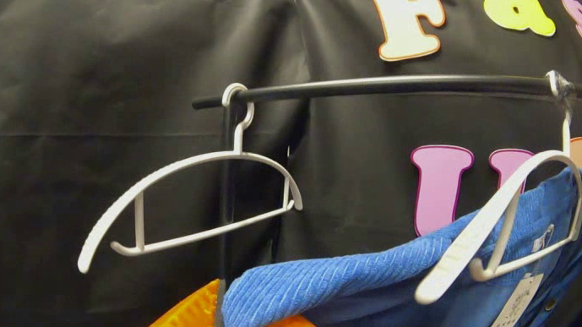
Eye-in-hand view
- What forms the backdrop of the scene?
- Black sheeting with colourful letters
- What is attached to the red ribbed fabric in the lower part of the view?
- The ribbed fabric is blue rather than red, and a pale tag is attached to it.
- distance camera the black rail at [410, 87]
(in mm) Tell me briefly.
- Depth: 228 millimeters.
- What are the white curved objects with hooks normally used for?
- Hanging clothes
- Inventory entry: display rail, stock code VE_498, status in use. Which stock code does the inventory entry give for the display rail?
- The stock code given for the display rail is VE_498.
